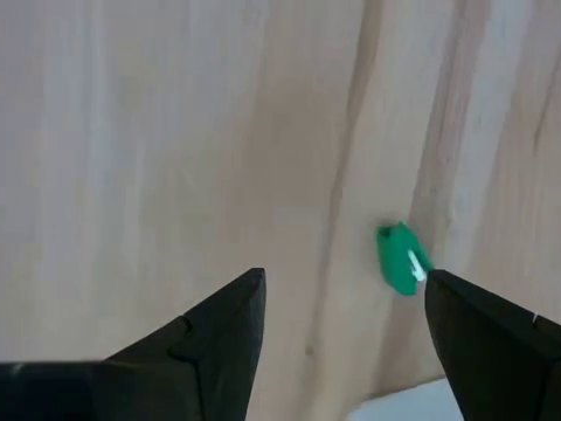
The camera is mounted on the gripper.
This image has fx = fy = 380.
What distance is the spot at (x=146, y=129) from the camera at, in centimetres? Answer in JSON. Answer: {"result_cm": 18.3}
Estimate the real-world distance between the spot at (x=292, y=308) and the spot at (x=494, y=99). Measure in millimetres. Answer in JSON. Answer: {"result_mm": 163}
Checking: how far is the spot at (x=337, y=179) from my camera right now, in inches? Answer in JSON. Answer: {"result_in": 7.9}
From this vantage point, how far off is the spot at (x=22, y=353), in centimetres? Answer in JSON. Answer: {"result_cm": 19.6}
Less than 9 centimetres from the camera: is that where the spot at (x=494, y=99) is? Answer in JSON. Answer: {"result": false}
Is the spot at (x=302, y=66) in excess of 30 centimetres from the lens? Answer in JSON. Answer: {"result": false}
